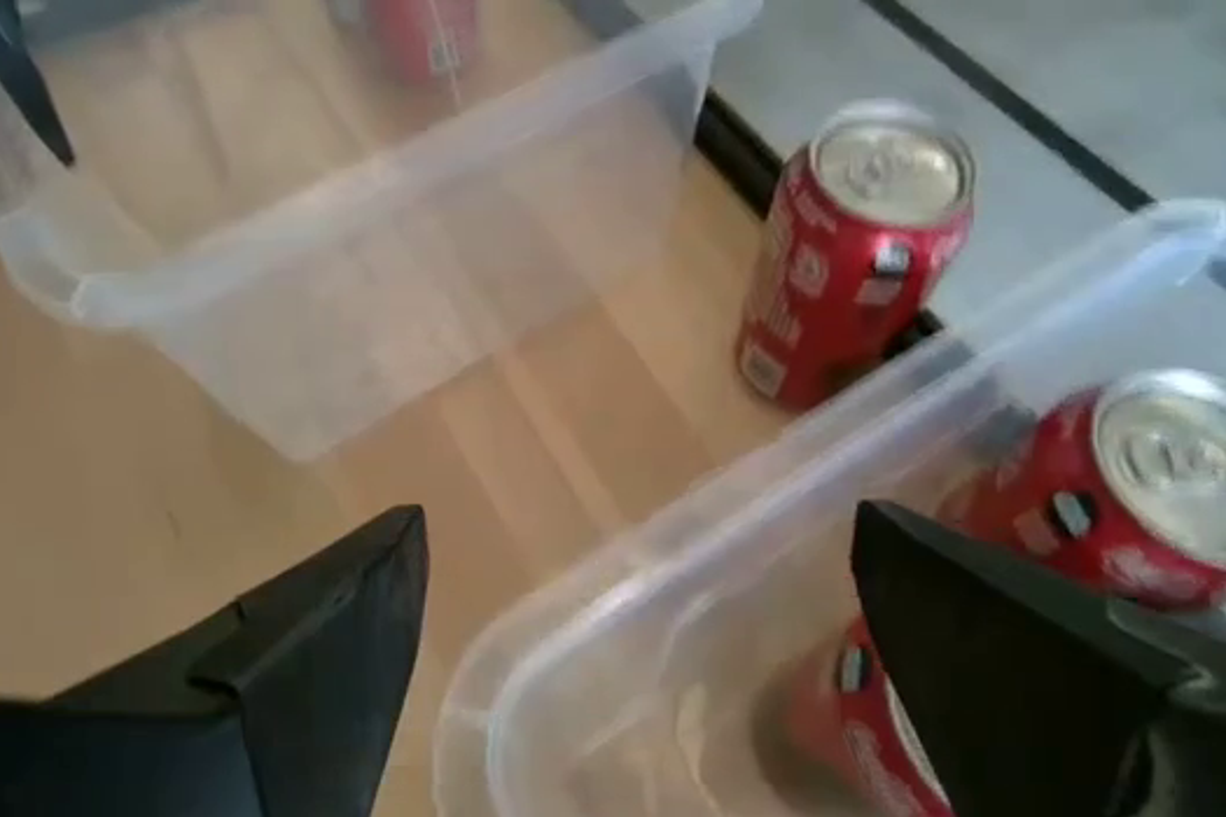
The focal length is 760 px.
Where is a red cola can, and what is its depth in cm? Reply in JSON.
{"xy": [869, 213], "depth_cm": 24.3}
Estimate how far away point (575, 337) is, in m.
0.367
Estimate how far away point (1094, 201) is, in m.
1.415
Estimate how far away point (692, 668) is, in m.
0.294
